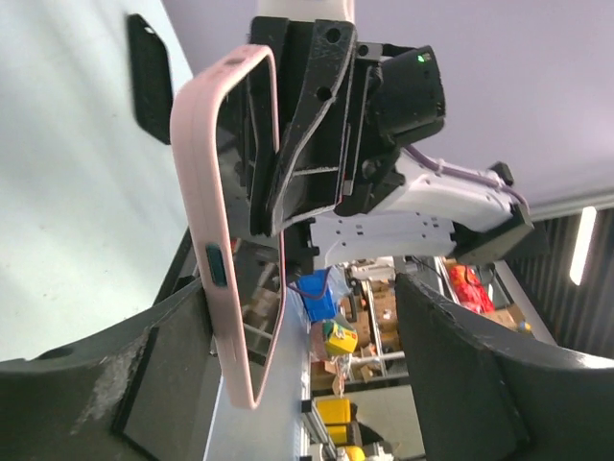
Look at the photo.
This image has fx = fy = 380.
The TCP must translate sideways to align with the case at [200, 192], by 0.028 meters left.
